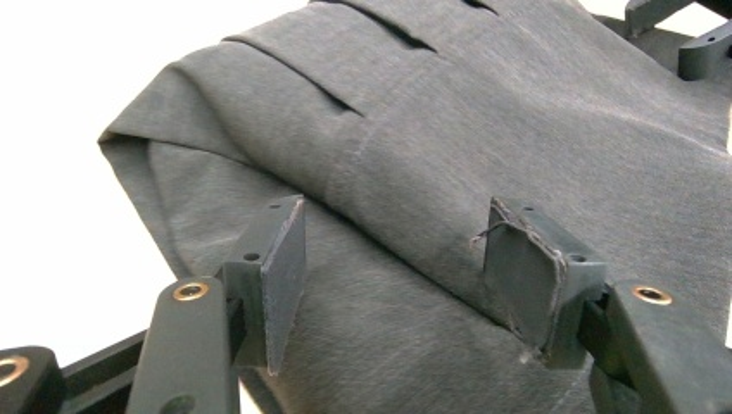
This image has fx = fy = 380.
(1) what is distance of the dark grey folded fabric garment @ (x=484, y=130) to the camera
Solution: about 13.6 cm
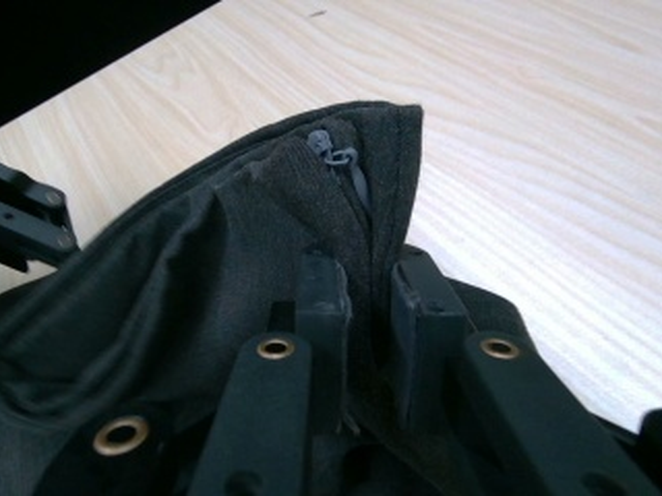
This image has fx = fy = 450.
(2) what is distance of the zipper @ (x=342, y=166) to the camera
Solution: about 10.7 cm
